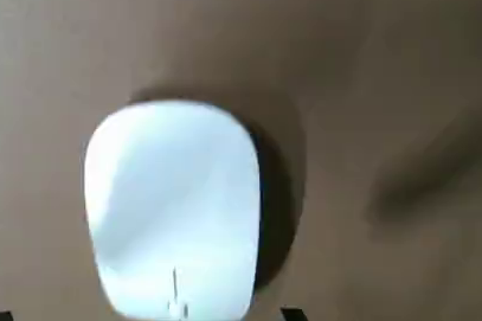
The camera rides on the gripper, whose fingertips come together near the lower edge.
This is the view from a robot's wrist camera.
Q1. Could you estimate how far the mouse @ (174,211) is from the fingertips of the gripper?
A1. 1.4 in

